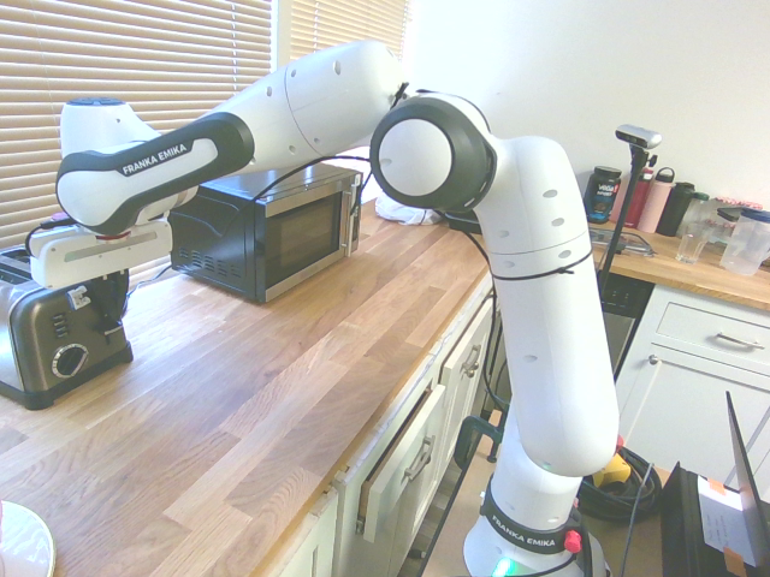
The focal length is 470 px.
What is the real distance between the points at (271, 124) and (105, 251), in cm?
37.9
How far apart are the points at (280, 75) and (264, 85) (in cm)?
2.1
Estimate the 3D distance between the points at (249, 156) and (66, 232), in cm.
34.0
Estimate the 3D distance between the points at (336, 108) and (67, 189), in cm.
31.6
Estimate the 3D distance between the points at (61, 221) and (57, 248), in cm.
3.7
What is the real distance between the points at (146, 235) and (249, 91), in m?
0.365
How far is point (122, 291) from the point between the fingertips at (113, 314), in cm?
5.0
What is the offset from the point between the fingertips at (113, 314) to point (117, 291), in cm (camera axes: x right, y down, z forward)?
2.2, -3.8, -2.8
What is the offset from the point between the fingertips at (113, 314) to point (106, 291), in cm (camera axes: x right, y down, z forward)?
1.4, -3.8, -4.4
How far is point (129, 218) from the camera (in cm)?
54.3
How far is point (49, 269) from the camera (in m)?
0.644
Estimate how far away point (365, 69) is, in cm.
46.5
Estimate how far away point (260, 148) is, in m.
0.506
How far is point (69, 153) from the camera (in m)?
0.608
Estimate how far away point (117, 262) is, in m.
0.725
